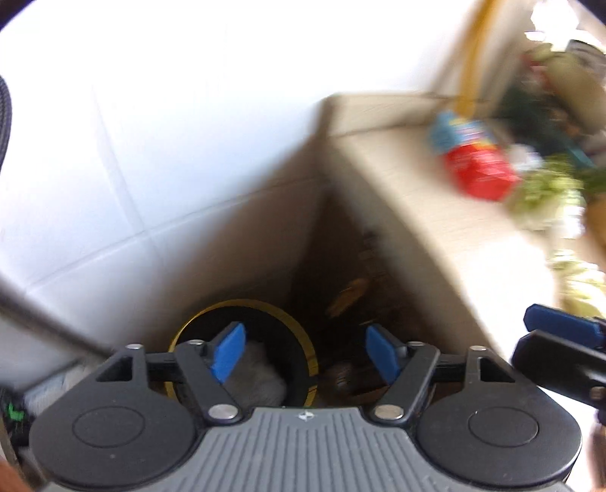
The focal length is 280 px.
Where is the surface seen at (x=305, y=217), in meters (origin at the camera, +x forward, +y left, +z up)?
(0.391, 0.000, 0.056)

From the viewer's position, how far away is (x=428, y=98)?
0.920 ft

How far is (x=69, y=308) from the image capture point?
260 millimetres

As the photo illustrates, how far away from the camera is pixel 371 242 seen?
0.289 metres

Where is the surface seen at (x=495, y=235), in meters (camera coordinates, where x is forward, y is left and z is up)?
(0.224, -0.180, 0.021)

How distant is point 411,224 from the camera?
0.210 meters

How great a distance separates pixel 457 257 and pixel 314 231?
231 mm

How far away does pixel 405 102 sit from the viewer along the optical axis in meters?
0.267

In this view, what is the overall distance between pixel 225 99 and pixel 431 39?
23.0 cm

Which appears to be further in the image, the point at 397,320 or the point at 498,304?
the point at 397,320

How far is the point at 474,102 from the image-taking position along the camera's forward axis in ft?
1.127

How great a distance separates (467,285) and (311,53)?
0.723 ft

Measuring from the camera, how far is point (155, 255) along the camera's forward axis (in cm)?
29.1

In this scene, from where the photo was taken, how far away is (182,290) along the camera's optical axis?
0.379 meters

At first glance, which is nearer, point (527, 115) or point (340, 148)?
point (340, 148)

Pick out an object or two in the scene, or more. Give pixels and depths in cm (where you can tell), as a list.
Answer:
- white foam net (261, 379)
- bin (242, 309): 42.7 cm

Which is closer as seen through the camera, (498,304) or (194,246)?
(498,304)

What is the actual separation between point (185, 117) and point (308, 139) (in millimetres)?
131
